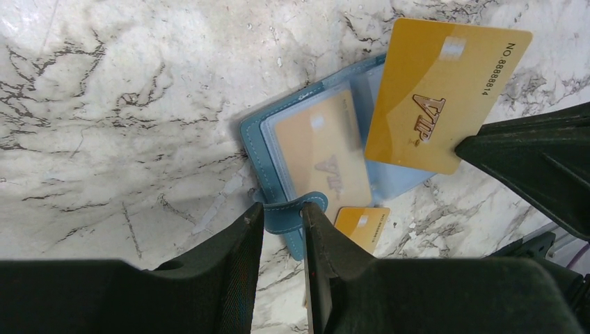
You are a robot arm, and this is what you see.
Query: closer one? the small teal-blue folding card holder seen at x=254, y=132 / the surface at x=526, y=106
Result: the small teal-blue folding card holder seen at x=254, y=132
Query: Need the farther of the surface at x=296, y=314 and the surface at x=236, y=265 from the camera.
Result: the surface at x=296, y=314
Query: Say the depth of the surface at x=445, y=28. Give it in inches. No need to be exact.
Result: 5 inches
Query: Tell me how far into the scene the surface at x=146, y=226 sits, measured from the camera. Give it in inches. No need to be exact.
Result: 6 inches
Query: 3 inches — is the surface at x=203, y=125 closer than that to the camera?
Result: no
Query: What is the direct line distance between the small teal-blue folding card holder seen at x=254, y=132 and the surface at x=296, y=314? Give it in inches. No need to be exact.
Result: 6 inches
